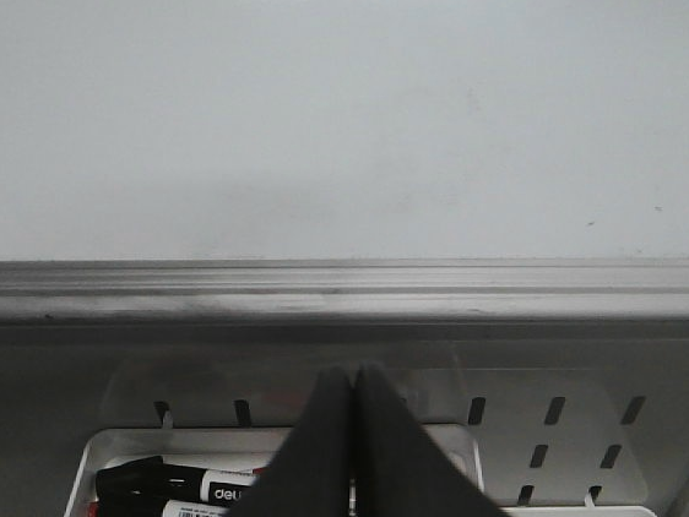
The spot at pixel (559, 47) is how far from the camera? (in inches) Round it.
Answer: 8 in
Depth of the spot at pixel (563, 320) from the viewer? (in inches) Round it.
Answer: 8 in
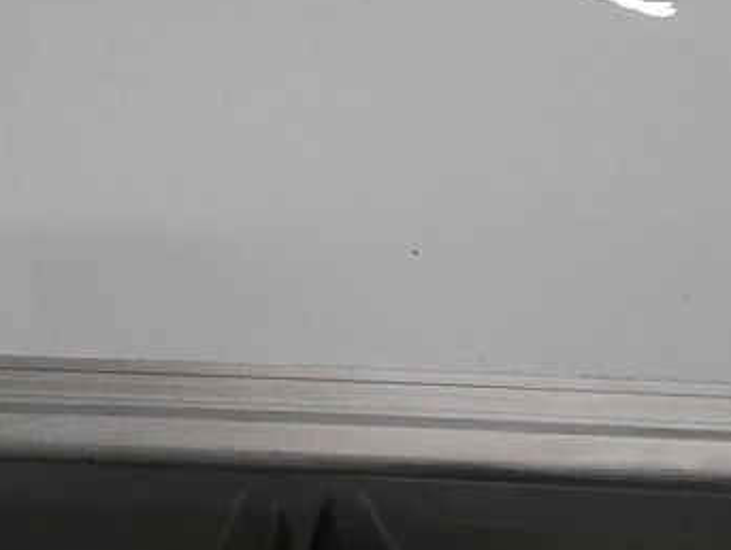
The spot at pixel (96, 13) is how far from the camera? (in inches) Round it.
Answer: 8 in
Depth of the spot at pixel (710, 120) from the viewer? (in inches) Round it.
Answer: 8 in
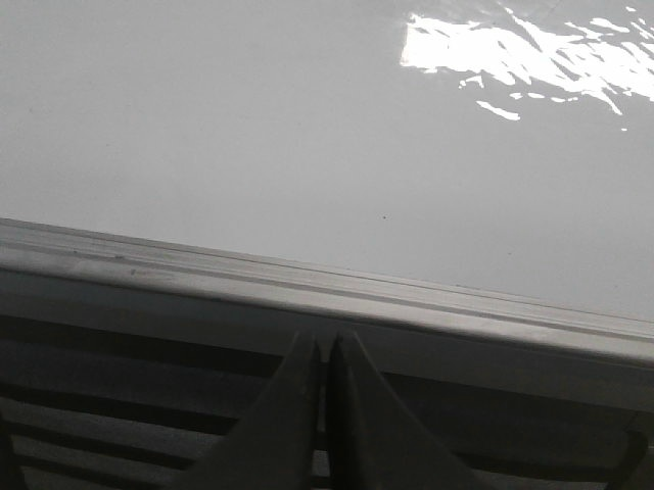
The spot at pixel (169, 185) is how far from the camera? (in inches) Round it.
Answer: 8 in
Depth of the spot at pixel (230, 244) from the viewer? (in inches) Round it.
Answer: 8 in
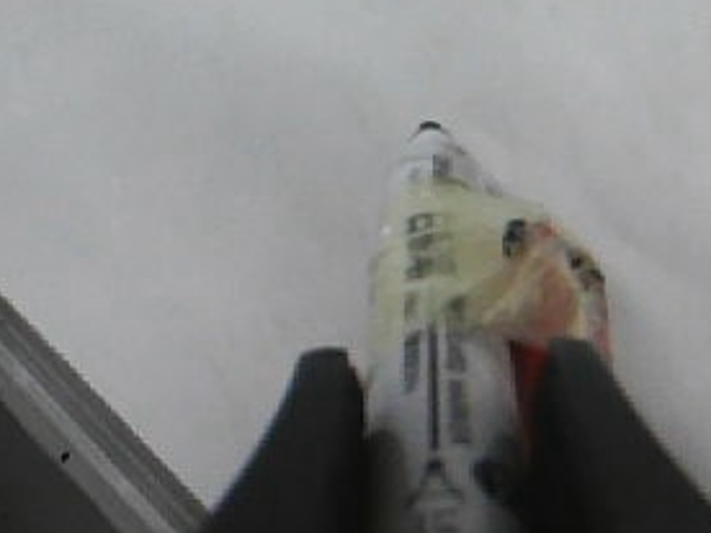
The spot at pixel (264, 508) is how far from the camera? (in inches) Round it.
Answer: 3 in
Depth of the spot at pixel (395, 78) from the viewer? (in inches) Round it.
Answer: 9 in
